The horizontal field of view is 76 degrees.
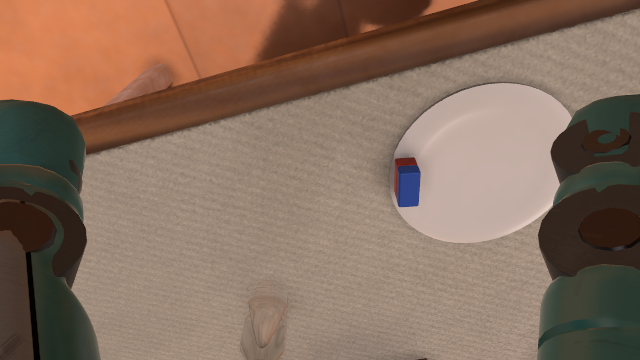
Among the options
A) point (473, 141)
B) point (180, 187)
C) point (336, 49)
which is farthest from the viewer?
point (180, 187)

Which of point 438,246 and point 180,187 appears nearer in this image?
point 180,187

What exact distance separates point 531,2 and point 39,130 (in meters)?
0.571

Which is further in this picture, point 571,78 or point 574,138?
point 571,78

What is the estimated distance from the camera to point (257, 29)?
50.12 inches

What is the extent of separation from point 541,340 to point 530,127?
1.929 ft

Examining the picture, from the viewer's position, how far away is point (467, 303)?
784 millimetres

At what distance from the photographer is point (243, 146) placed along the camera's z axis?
0.602m

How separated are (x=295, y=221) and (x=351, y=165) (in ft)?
0.456

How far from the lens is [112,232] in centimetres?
68.9

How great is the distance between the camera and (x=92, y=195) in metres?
0.648

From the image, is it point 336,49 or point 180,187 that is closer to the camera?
point 336,49

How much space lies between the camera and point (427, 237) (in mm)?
695

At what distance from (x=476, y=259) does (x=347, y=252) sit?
0.753ft

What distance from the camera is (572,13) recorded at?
20.25 inches

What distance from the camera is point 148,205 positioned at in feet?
2.162

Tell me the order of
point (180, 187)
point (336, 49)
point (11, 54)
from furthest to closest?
point (11, 54)
point (180, 187)
point (336, 49)

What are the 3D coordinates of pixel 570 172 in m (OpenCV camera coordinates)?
(0.052, -0.002, 0.085)

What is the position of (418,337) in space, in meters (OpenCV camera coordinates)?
(0.202, 0.323, 0.839)

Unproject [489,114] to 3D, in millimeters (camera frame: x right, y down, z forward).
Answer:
(237, -92, 572)

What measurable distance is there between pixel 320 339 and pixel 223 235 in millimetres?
323

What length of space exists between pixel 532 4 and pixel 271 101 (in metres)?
0.357

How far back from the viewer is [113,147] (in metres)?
0.616
